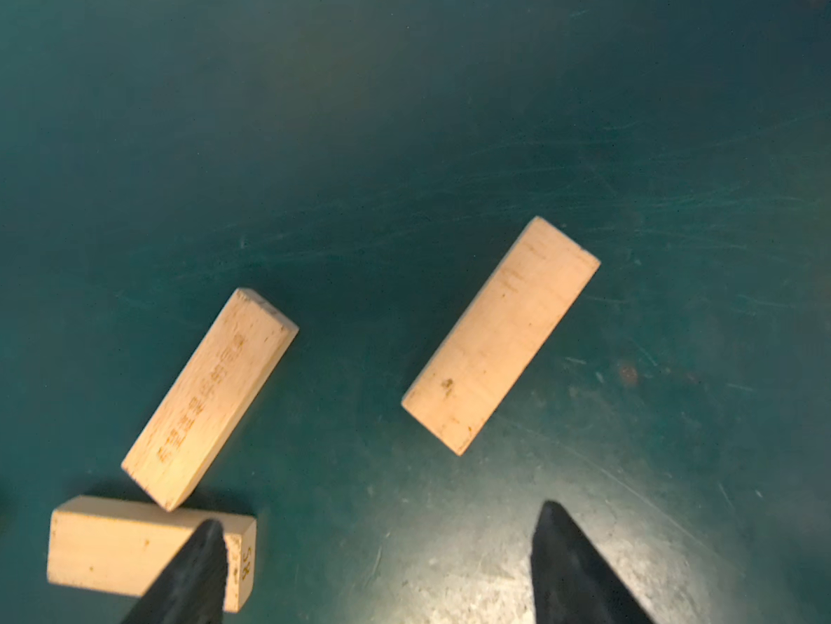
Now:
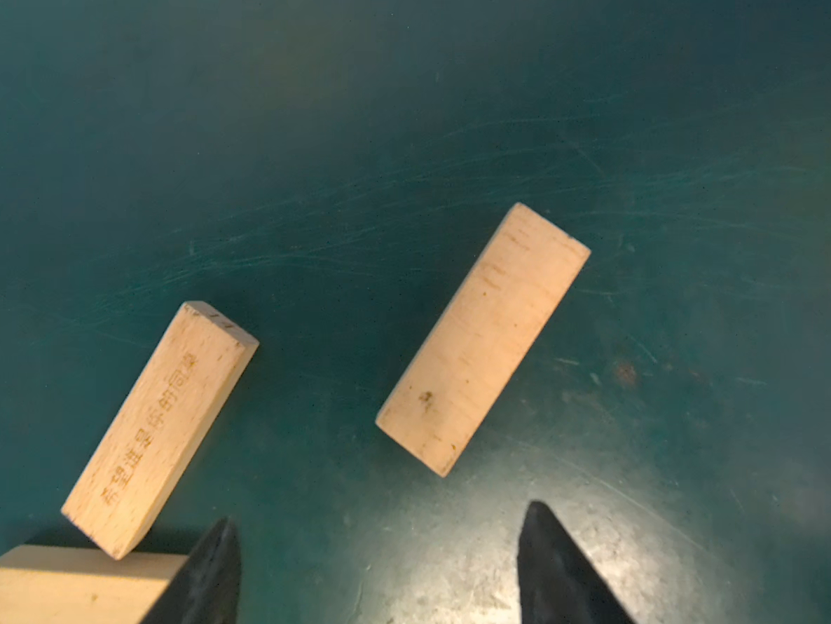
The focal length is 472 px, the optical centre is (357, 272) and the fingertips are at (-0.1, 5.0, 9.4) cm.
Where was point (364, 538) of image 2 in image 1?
[384, 508]
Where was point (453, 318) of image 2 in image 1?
[474, 315]
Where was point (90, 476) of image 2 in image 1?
[148, 436]
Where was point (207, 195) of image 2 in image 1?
[258, 195]
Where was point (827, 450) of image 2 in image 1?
[810, 453]
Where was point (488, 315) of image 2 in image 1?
[505, 314]
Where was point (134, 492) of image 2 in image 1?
[185, 453]
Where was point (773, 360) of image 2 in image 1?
[763, 369]
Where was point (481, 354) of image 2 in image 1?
[498, 348]
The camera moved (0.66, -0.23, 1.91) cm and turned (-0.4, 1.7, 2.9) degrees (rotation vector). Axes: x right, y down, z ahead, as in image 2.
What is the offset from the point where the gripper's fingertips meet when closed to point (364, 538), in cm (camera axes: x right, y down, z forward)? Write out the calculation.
Match in image 1: (384, 508)
Lens distortion: small
With the camera's turn undone = (384, 508) rotated by (0.4, -1.7, -2.9) degrees = (382, 502)
Shift in y = 502 − 538 = -36 px
Pixels from centre = 502 − 272 = 230 px
Depth = (focal length × move down − pixels from centre × move ahead) / shift = (472 × (-0.23) − 230 × 1.91) / (-36) = (-108.56 − 439.3) / (-36) = -547.86 / (-36) = 15.2 cm
Right of the camera ≈ 0.2 cm
Down from the camera ≈ 8.1 cm
Offset = (right, down, depth) − fingertips = (0.2, 8.1, 15.2) − (-0.1, 5.0, 9.4) = (0.3, 3.1, 5.8) cm
Between the fingers? no
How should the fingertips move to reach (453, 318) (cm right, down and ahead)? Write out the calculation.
Match in image 1: (474, 315)
Lens distortion: small
With the camera's turn undone = (474, 315) rotated by (0.4, -1.7, -2.9) degrees = (461, 306)
Shift in y = 306 − 318 = -12 px
Pixels from centre = 306 − 272 = 34 px
Depth = (focal length × move down − pixels from centre × move ahead) / shift = (472 × (-0.23) − 34 × 1.91) / (-12) = (-108.56 − 64.94) / (-12) = -173.5 / (-12) = 14.5 cm
Right of the camera = (x − centre x) × depth / focal length = (453 − 357) × 14.5 / 472 = 2.9 cm
Down from the camera = (y − centre y) × depth / focal length = (318 − 272) × 14.5 / 472 = 1.4 cm
Offset = (right, down, depth) − fingertips = (2.9, 1.4, 14.5) − (-0.1, 5.0, 9.4) = (3.0, -3.6, 5.1) cm
Between the fingers? no
